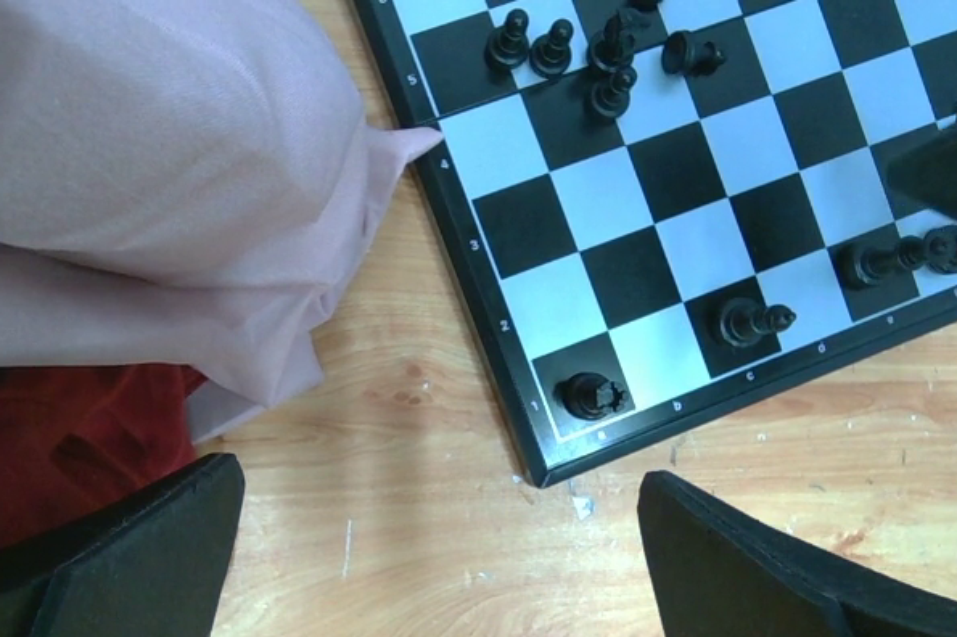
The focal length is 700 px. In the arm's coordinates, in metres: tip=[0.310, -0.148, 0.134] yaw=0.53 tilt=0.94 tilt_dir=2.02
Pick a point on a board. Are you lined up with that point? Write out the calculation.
Board: at (620, 224)
Spot straight below the gripper: (406, 459)
Gap right in the image ~ 0.077 m
Gap up in the image ~ 0.090 m
Image right, in the arm's axes = (cos(yaw), sin(yaw)) = (cos(0.53), sin(0.53)) = (0.863, 0.506)
Image up, in the arm's axes = (-sin(yaw), cos(yaw)) = (-0.506, 0.863)
Move = gap right * image right + gap up * image up = 0.077 * (0.863, 0.506) + 0.090 * (-0.506, 0.863) = (0.021, 0.117) m
New position = tip + move = (0.310, -0.148) + (0.021, 0.117) = (0.331, -0.031) m
Length of the move = sqrt(0.021**2 + 0.117**2) = 0.119 m
Lined up (within 0.02 m)? 0.119 >= 0.02, so no
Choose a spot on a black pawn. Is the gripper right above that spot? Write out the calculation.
Black pawn: at (690, 60)
Spot straight below the gripper: (406, 459)
Gap right in the image ~ 0.101 m
Gap up in the image ~ 0.151 m
Image right, in the arm's axes = (cos(yaw), sin(yaw)) = (cos(0.53), sin(0.53)) = (0.863, 0.506)
Image up, in the arm's axes = (-sin(yaw), cos(yaw)) = (-0.506, 0.863)
Move = gap right * image right + gap up * image up = 0.101 * (0.863, 0.506) + 0.151 * (-0.506, 0.863) = (0.011, 0.181) m
New position = tip + move = (0.310, -0.148) + (0.011, 0.181) = (0.321, 0.033) m
Length of the move = sqrt(0.011**2 + 0.181**2) = 0.181 m
Lined up (within 0.02 m)? 0.181 >= 0.02, so no
